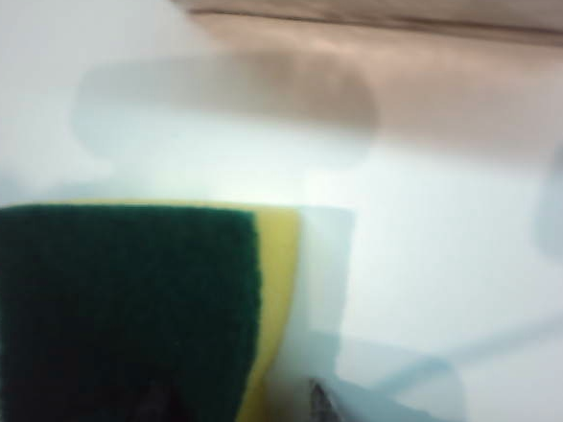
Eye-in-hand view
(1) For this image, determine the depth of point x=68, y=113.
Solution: 135 mm
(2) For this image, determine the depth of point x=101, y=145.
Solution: 130 mm
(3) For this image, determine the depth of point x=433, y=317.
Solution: 93 mm
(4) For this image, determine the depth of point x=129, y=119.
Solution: 126 mm
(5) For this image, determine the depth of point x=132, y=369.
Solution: 100 mm
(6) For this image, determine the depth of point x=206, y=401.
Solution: 94 mm
